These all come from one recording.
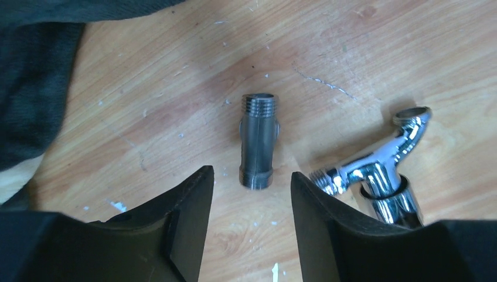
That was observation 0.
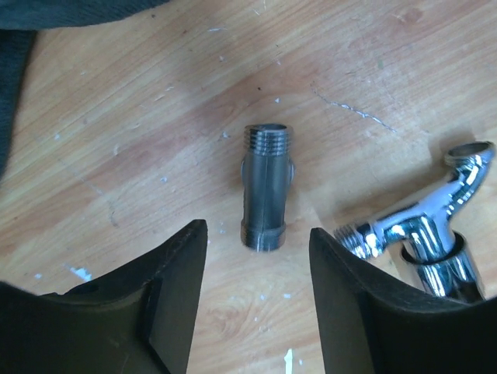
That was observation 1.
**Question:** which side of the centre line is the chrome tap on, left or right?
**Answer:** right

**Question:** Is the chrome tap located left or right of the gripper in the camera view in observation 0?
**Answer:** right

